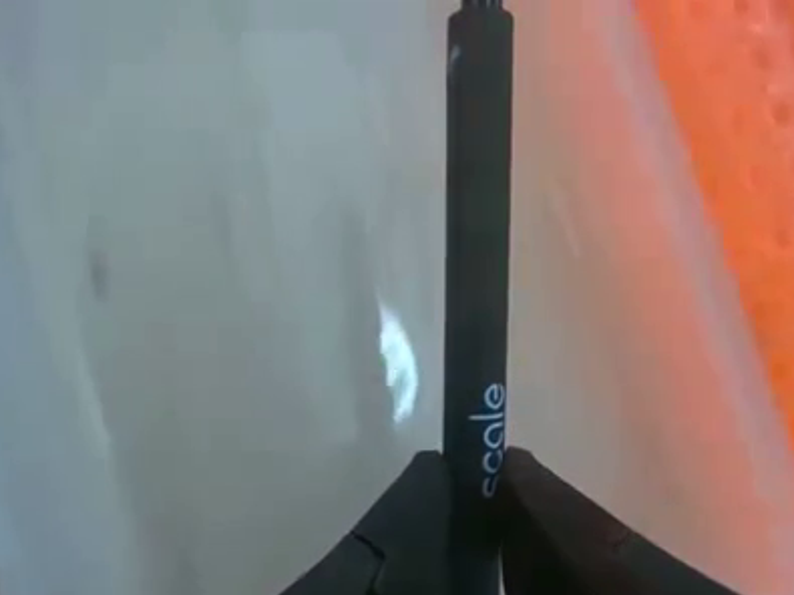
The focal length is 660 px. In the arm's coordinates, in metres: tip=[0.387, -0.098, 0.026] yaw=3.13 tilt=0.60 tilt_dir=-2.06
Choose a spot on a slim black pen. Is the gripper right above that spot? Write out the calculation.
Slim black pen: pixel (475, 262)
Where the gripper would land: (401, 477)
Offset right in the image ≈ -0.004 m
Offset up in the image ≈ 0.032 m
Image right, in the arm's axes = (cos(yaw), sin(yaw)) = (cos(3.13), sin(3.13)) = (-1.000, 0.012)
Image up, in the arm's axes = (-sin(yaw), cos(yaw)) = (-0.012, -1.000)
Move = offset right × image right + offset up × image up = -0.004 × (-1.000, 0.012) + 0.032 × (-0.012, -1.000) = (0.004, -0.032) m
New position = tip + move = (0.387, -0.098) + (0.004, -0.032) = (0.391, -0.130) m
Distance to move = √(0.004² + (-0.032)²) = 0.032 m
Lined up (within 0.02 m)? 0.032 ≥ 0.02, so no
